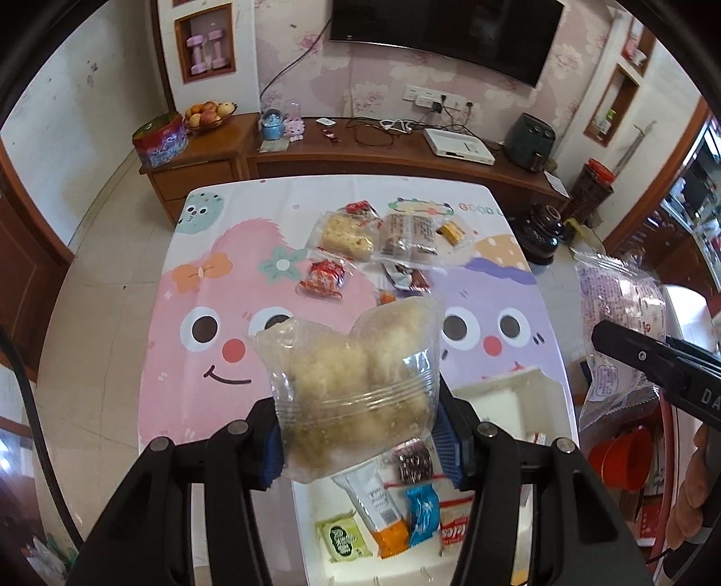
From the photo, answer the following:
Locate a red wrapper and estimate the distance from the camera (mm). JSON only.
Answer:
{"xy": [322, 280], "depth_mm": 371}

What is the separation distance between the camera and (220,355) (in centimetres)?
33.6

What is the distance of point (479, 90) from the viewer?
1.046 metres

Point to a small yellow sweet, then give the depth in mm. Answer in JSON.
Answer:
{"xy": [452, 233], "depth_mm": 449}

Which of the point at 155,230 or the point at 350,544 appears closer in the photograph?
the point at 350,544

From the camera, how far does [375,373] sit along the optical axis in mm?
85

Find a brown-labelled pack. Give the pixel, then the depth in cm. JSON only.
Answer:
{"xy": [412, 240], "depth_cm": 38.7}

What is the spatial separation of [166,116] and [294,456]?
136.8 centimetres

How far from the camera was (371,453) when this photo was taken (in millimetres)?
89

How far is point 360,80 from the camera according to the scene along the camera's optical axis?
1051 mm

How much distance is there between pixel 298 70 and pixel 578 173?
1827 mm

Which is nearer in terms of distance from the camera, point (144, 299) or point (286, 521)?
point (286, 521)

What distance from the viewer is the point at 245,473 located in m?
0.061

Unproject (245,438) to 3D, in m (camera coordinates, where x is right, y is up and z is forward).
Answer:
(-0.033, -0.039, 0.071)

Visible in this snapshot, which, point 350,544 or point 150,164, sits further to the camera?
point 150,164

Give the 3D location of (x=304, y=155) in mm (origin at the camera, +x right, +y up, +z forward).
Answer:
(-232, 645, 1056)

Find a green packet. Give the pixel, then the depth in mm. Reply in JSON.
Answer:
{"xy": [342, 538], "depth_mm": 229}

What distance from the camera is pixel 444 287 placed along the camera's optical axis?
414 mm

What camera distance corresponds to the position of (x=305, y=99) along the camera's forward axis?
1132 millimetres

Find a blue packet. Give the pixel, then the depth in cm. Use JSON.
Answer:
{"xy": [422, 512], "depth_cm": 24.2}

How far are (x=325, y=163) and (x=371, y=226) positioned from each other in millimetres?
868

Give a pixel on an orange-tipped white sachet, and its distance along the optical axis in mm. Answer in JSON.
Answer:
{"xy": [376, 507], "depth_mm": 250}

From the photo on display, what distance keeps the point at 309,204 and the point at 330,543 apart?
51.8 centimetres
